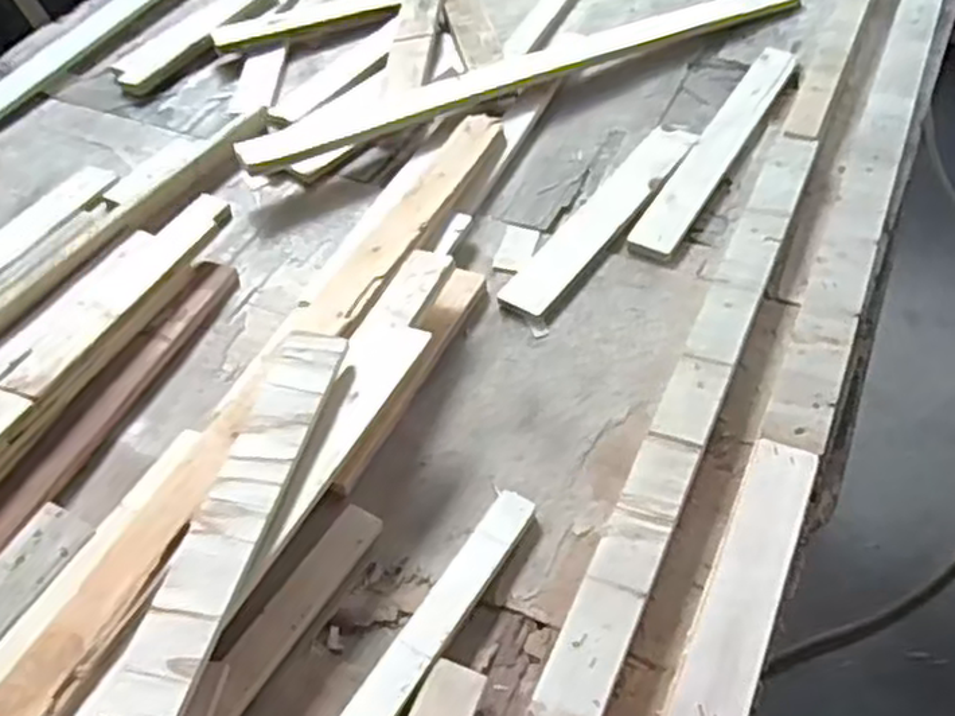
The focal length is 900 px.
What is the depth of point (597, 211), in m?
1.052
